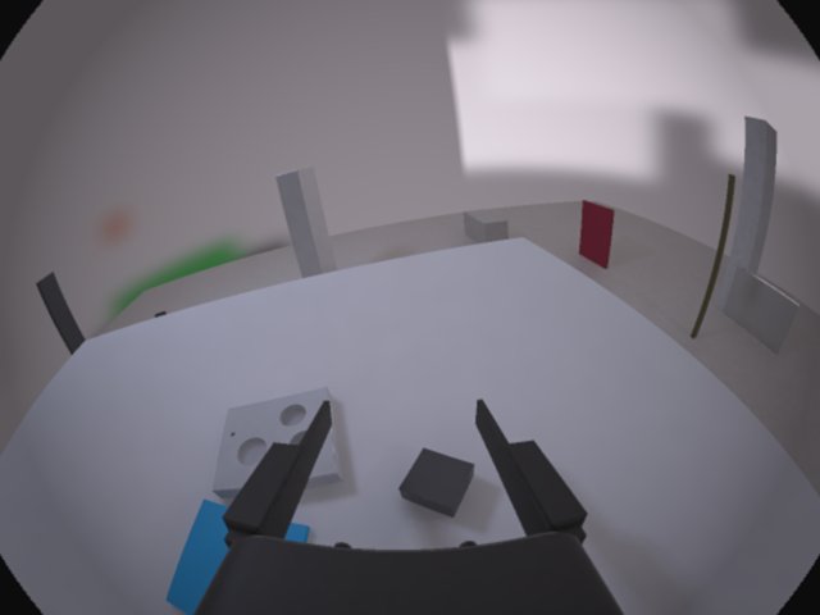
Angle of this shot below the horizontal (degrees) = 30
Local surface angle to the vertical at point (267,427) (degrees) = 90
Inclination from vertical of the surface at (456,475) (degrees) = 90
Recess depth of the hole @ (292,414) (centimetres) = 0.7
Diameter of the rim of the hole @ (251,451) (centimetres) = 2.7
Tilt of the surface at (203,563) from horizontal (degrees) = 0
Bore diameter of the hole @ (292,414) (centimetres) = 2.4
